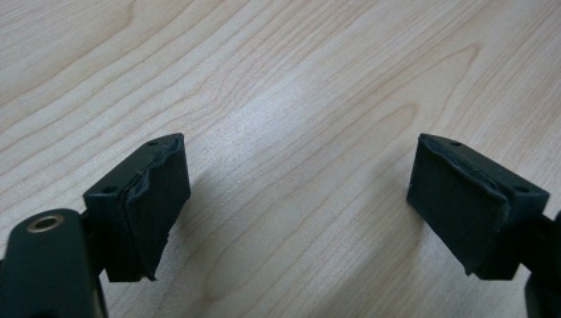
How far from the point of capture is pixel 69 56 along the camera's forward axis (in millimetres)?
125

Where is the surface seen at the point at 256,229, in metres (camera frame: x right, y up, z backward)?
(-0.008, -0.024, -0.097)

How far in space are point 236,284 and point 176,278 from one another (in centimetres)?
1.9

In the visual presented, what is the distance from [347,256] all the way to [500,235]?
0.144 ft

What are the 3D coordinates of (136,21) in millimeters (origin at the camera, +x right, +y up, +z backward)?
(-68, 65, -134)

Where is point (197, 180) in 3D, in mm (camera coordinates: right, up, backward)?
(-30, -8, -104)

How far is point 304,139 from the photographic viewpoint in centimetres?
11.1

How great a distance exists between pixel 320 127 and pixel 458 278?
69mm

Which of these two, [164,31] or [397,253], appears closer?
[397,253]

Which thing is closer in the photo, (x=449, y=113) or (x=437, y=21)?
(x=449, y=113)

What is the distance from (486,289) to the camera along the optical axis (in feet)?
0.293

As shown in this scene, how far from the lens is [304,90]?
4.71 inches

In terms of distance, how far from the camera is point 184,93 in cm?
11.8

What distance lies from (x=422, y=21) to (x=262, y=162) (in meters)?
0.105

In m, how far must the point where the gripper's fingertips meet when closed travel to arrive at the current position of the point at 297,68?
0.043

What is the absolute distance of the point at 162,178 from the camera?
0.075 m

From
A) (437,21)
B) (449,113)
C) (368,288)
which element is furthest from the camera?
(437,21)

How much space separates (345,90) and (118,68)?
0.098m

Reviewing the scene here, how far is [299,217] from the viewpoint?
3.88 inches

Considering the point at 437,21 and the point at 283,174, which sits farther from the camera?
the point at 437,21

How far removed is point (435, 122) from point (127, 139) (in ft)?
0.397

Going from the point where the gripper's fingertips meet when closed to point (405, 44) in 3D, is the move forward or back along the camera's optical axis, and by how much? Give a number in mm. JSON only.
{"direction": "forward", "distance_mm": 19}

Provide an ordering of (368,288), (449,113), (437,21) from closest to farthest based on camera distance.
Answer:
(368,288) < (449,113) < (437,21)

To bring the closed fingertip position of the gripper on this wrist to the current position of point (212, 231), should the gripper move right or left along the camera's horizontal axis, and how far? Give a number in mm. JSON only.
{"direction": "left", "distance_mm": 33}

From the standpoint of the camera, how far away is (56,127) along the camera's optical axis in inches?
4.37

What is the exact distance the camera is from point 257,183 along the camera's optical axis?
0.340 feet

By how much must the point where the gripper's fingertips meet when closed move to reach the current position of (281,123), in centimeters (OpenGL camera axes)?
(-1.0, 1.6, -0.2)
